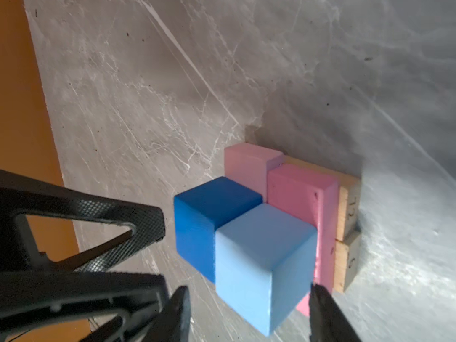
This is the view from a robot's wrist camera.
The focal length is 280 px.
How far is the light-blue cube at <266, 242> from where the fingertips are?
0.8 in

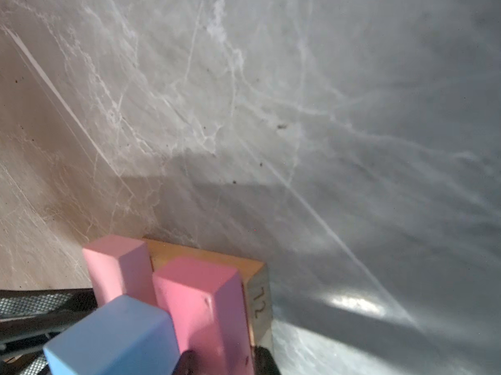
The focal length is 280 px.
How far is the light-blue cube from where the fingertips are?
1.4 in

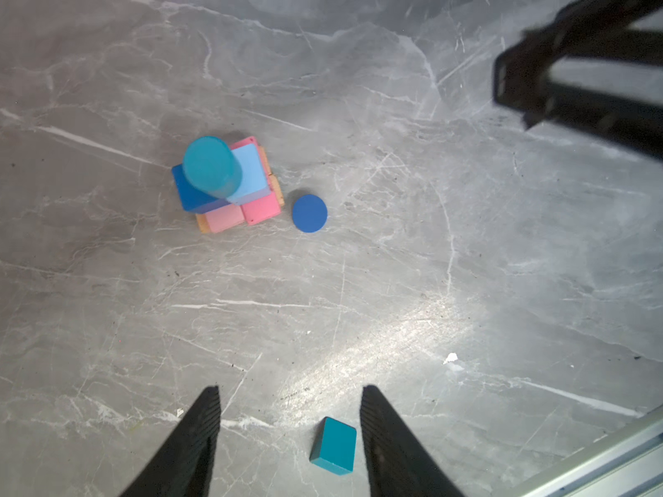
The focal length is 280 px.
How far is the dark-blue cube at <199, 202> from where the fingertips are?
5.4 in

